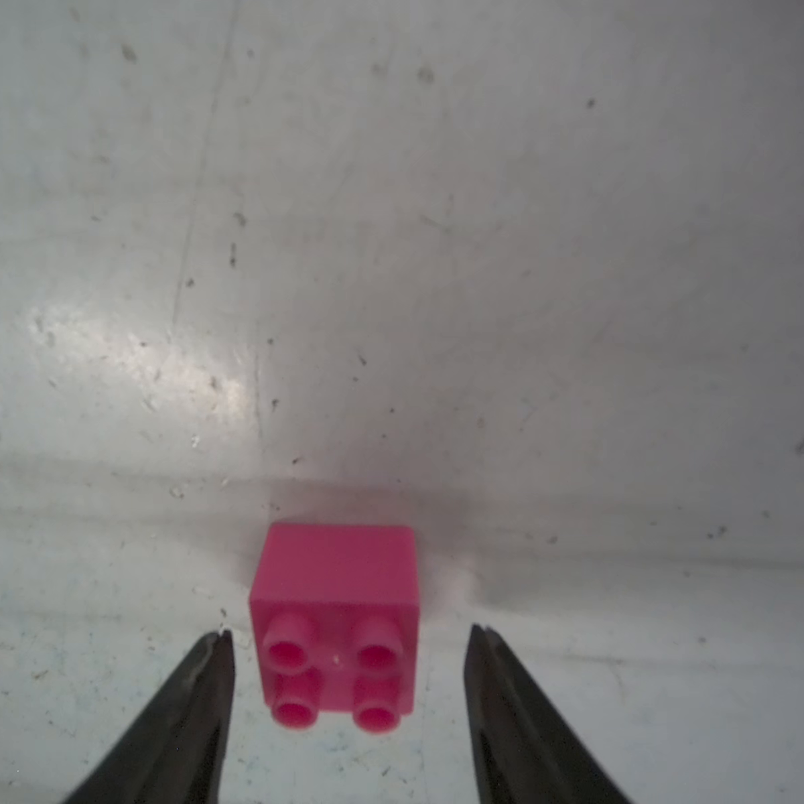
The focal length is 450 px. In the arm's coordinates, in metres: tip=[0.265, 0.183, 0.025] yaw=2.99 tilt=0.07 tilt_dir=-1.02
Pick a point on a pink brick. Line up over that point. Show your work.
Pink brick: at (335, 628)
Where the gripper would land: (351, 658)
Offset right in the picture ~ -0.003 m
Offset up in the picture ~ 0.017 m
Picture right, in the arm's axes = (cos(yaw), sin(yaw)) = (cos(2.99), sin(2.99)) = (-0.989, 0.151)
Picture up, in the arm's axes = (-sin(yaw), cos(yaw)) = (-0.151, -0.989)
Move = offset right * picture right + offset up * picture up = -0.003 * (-0.989, 0.151) + 0.017 * (-0.151, -0.989) = (0.000, -0.017) m
New position = tip + move = (0.265, 0.183) + (0.000, -0.017) = (0.265, 0.166) m
Length of the move = sqrt(0.000**2 + (-0.017)**2) = 0.017 m
Lined up to begin with (within 0.02 m)? 0.017 < 0.02, so yes
